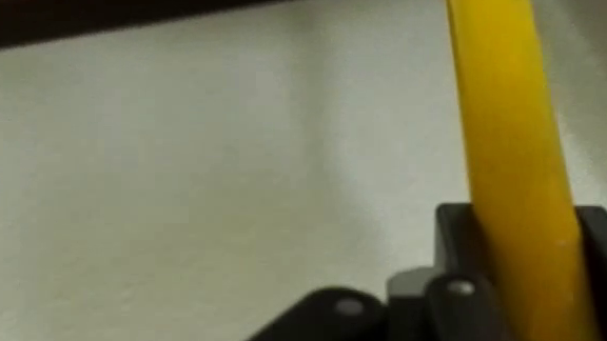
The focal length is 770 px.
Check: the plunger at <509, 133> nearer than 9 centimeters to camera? no
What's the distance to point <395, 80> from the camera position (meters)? About 0.76 meters.
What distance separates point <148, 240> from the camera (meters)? Roughly 0.70 meters.
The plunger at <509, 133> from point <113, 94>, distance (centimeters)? Close to 71 centimeters.
